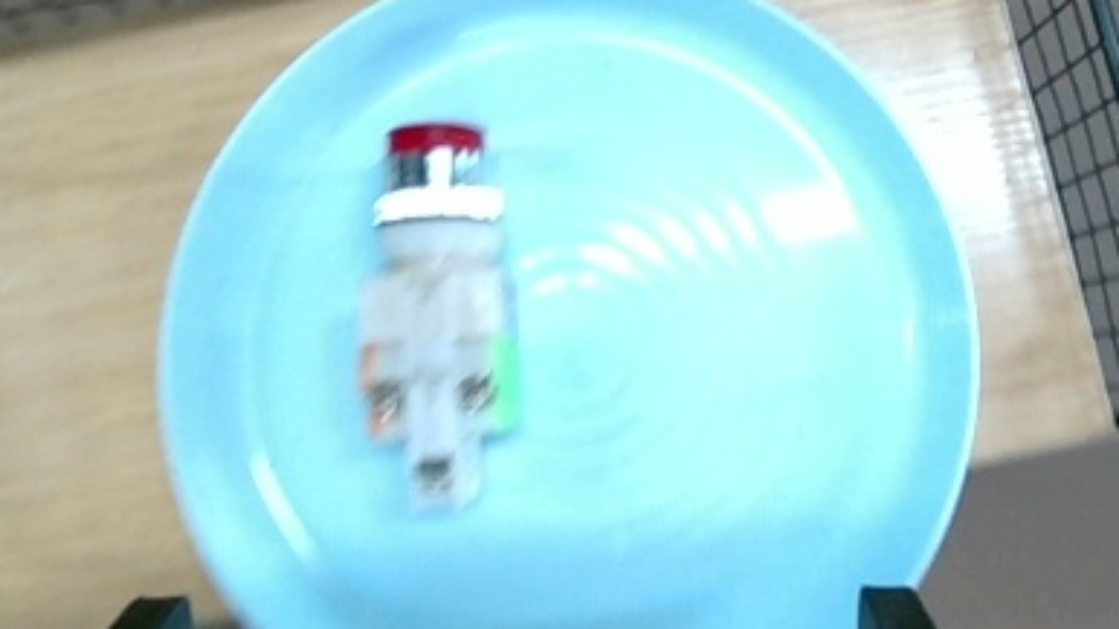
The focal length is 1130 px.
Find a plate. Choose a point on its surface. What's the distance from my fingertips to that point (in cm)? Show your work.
Where the fingertips would meet: pixel (532, 617), depth ≈ 16.4 cm
Plate: pixel (740, 447), depth ≈ 27.4 cm
Ahead = object depth - fingertip depth = 27.4 - 16.4 = 11.0 cm
Right of the fingertips ≈ 4.4 cm
Down from the fingertips ≈ 0.0 cm
Straight-line distance = √(ahead² + right² + down²) = √(11.0² + 4.4² + 0.0²) = 11.8 cm
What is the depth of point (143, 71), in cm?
28.6
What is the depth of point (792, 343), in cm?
27.6
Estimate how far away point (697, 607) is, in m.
0.263
